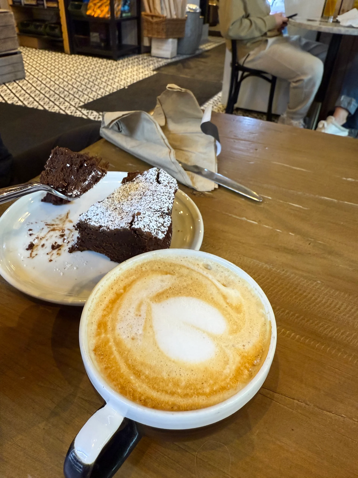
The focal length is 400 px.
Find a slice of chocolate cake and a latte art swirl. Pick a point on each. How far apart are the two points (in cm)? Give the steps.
Slice of chocolate cake: pixel (130, 217), depth: about 29.3 cm
Latte art swirl: pixel (177, 333), depth: about 22.0 cm
Gap in the image plane: about 7.7 cm
Depth gap = 29.3 - 22.0 = 7.3 cm
Distance = sqrt(gap in the image plane^2 + depth gap^2) = sqrt(7.7^2 + 7.3^2) = 10.6 cm
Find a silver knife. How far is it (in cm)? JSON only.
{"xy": [222, 181], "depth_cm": 38.3}
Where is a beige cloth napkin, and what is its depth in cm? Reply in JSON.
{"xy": [166, 136], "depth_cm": 44.6}
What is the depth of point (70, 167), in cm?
34.3
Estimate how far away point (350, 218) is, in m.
0.353
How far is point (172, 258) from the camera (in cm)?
24.7
